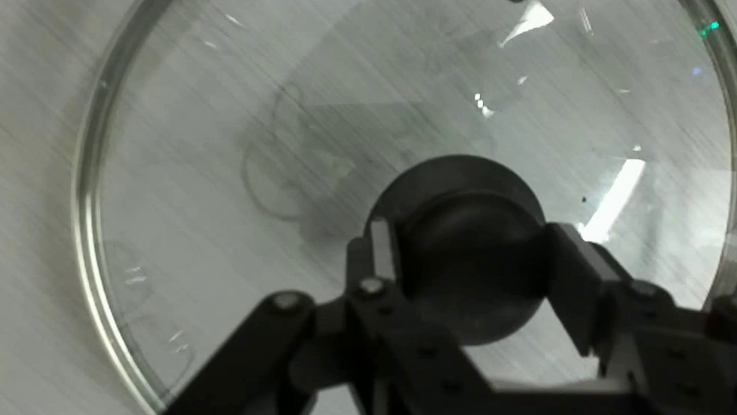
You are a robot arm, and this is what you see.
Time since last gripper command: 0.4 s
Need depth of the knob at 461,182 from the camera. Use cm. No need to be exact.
around 16cm
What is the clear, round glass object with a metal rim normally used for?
Covering a pot or pan
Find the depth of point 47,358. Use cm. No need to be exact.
around 23cm
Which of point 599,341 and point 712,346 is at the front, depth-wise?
point 712,346
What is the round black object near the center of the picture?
A lid knob
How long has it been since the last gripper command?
0.4 s
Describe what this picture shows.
Black gripper fingers are at the black knob of a clear glass lid with a metal rim, which is over a grey, brushed-looking surface.
